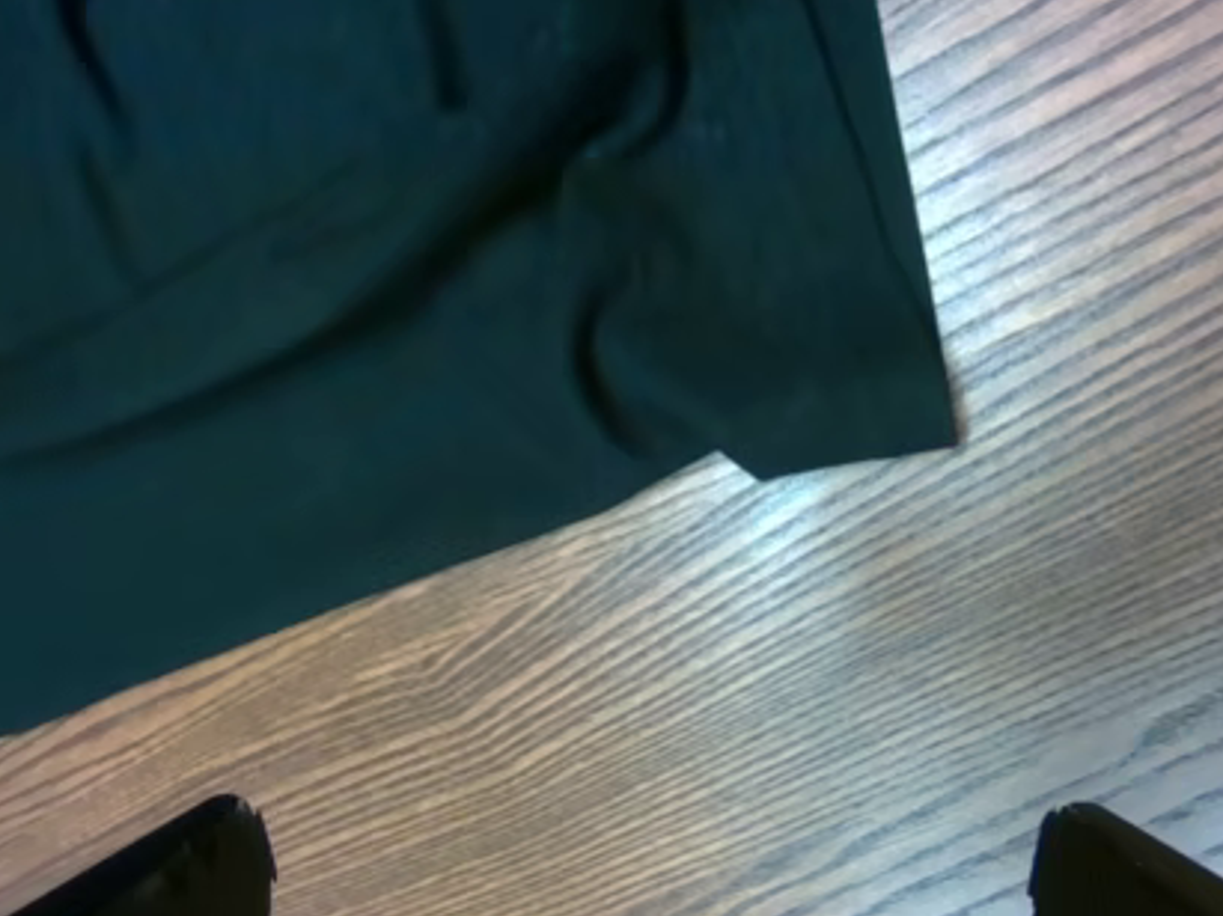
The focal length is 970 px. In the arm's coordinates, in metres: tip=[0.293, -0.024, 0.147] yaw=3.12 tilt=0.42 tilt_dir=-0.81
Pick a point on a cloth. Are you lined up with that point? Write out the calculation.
Cloth: pixel (251, 278)
Where the gripper would land: (839, 557)
Offset right in the image ~ -0.176 m
Offset up in the image ~ 0.074 m
Image right, in the arm's axes = (cos(yaw), sin(yaw)) = (cos(3.12), sin(3.12)) = (-1.000, 0.022)
Image up, in the arm's axes = (-sin(yaw), cos(yaw)) = (-0.022, -1.000)
Move = offset right * image right + offset up * image up = -0.176 * (-1.000, 0.022) + 0.074 * (-0.022, -1.000) = (0.174, -0.078) m
New position = tip + move = (0.293, -0.024) + (0.174, -0.078) = (0.467, -0.102) m
Distance to move = sqrt(0.174**2 + (-0.078)**2) = 0.191 m
Lined up (within 0.02 m)? 0.191 >= 0.02, so no
